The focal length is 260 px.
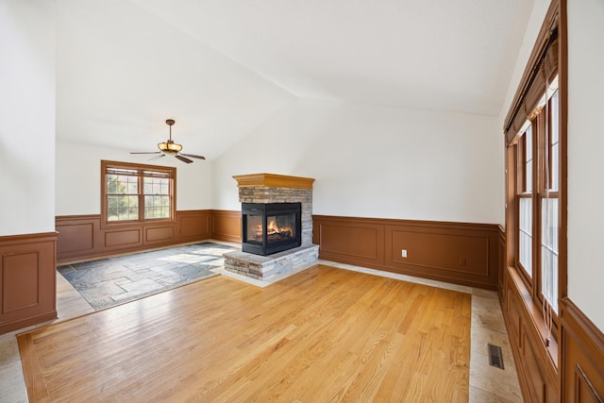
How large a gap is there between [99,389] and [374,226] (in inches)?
164

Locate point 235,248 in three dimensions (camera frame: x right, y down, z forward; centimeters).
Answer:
(-176, 125, 684)

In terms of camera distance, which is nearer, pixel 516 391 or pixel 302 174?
pixel 516 391

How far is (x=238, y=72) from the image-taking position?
4359 millimetres

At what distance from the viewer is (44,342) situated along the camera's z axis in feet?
8.05

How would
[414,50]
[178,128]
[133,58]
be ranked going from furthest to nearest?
[178,128], [133,58], [414,50]

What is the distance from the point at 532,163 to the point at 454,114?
237 centimetres

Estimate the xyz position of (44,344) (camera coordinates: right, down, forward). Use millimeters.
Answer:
(-2400, 1339, 2412)

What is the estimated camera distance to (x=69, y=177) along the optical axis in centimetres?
541

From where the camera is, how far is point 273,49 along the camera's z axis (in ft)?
9.61

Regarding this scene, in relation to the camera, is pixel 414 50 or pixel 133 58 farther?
pixel 133 58

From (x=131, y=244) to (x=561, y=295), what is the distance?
748 centimetres

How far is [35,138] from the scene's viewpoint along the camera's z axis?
2713 millimetres

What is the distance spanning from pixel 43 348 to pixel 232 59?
4.08 metres

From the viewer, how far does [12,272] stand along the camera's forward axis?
263cm

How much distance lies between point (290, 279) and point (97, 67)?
13.8 feet

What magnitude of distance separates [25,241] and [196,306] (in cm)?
188

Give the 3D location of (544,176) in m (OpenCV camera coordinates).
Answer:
(1.63, -0.17, 1.74)

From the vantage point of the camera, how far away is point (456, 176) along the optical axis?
399 centimetres

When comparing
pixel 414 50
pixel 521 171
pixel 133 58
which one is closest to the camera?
pixel 414 50

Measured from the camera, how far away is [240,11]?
2285 millimetres

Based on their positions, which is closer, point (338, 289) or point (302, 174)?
point (338, 289)

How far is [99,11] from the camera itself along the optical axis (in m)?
2.88
